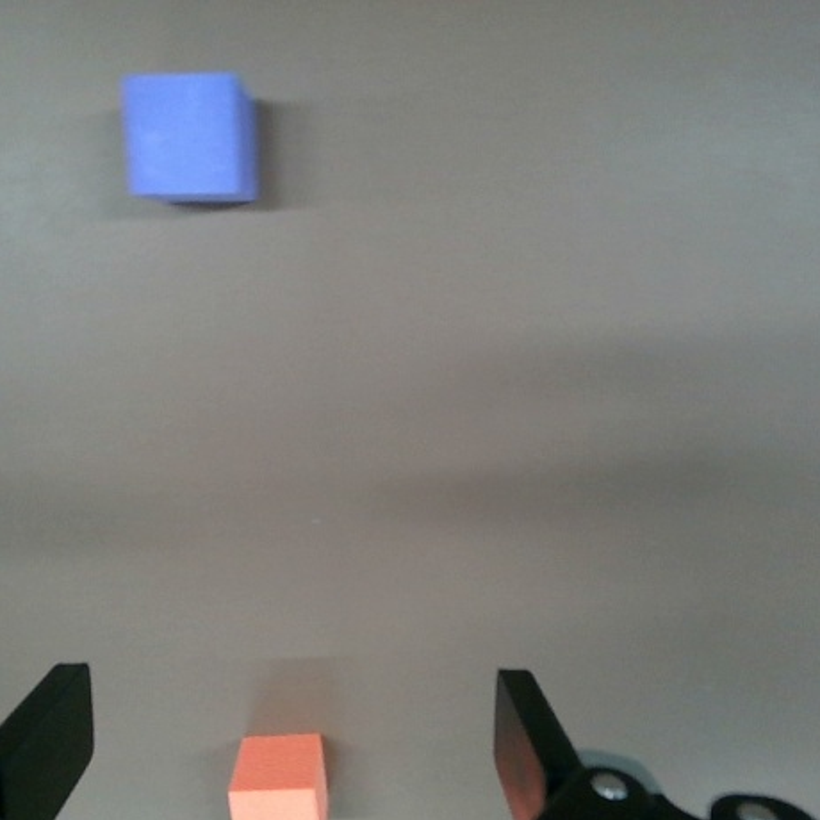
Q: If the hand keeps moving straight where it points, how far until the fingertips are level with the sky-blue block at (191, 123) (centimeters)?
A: 22.1
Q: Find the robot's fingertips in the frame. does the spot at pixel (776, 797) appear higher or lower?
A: lower
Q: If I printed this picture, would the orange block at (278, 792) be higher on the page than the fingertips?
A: no
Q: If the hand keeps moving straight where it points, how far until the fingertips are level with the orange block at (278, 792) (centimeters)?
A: 28.8
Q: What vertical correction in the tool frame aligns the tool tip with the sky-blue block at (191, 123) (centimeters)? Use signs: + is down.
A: -19.6
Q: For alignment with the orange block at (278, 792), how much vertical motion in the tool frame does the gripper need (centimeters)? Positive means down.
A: 22.6
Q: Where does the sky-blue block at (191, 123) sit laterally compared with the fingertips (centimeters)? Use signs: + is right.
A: -6.8
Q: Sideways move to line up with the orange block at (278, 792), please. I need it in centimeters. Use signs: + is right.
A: -3.2
